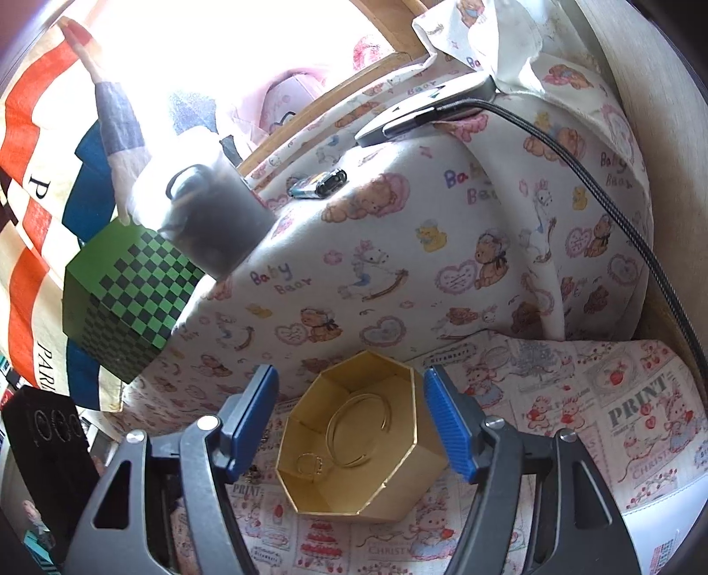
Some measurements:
Depth to the green checkered box at (128, 292), please.
(A) 0.196 m
(B) 0.113 m
(C) 0.342 m
=> A
How far is the spot at pixel (267, 136) from where the picture was taken?
(A) 0.141 m
(B) 0.199 m
(C) 0.100 m
(D) 0.281 m
=> D
camera to the dark jar at (213, 217) distance pls
(A) 0.253 m
(B) 0.169 m
=> B
Camera-to-bear-print cushion at (398, 248) range?
(A) 1.184 m
(B) 0.592 m
(C) 0.148 m
(D) 0.296 m
=> C
How far would I have to move to get from the gold octagonal box at (354, 469) to the green checkered box at (128, 292) in a straight line?
(A) 0.175 m
(B) 0.543 m
(C) 0.372 m
(D) 0.256 m
=> D
